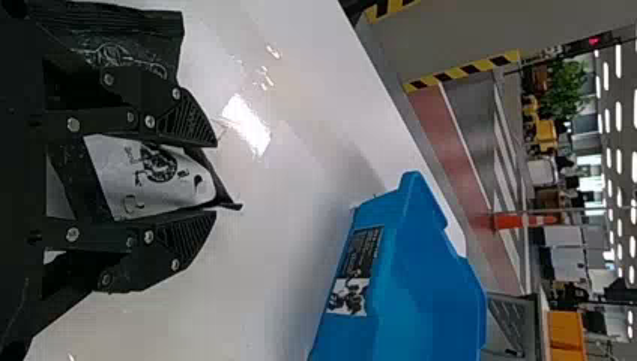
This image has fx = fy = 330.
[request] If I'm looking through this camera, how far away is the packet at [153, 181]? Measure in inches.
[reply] Around 5.8 inches.
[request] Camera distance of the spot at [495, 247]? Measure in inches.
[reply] That's 176.4 inches.
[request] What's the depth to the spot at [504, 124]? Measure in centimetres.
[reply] 632.4 centimetres, roughly.
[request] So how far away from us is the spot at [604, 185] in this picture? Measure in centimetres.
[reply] Roughly 667.4 centimetres from the viewpoint.
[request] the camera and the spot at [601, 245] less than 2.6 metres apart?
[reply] no
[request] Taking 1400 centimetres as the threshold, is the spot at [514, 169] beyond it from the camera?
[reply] no
